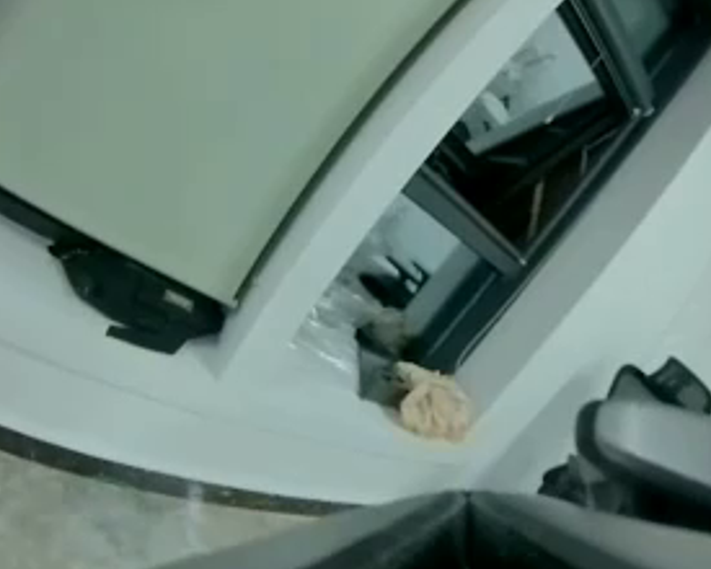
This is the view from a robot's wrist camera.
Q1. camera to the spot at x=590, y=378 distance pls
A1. It's 1280 millimeters away.

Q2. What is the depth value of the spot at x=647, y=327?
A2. Estimated at 1258 millimeters.

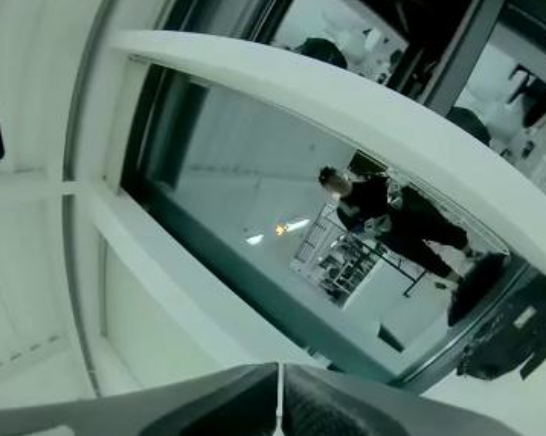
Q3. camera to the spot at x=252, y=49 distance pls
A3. It's 525 millimeters away.

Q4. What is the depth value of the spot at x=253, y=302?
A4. Estimated at 1155 millimeters.

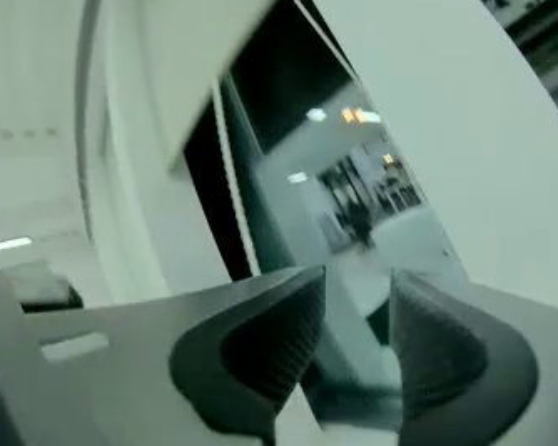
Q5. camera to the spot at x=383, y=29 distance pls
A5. It's 104 millimeters away.

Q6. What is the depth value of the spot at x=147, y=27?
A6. Estimated at 792 millimeters.

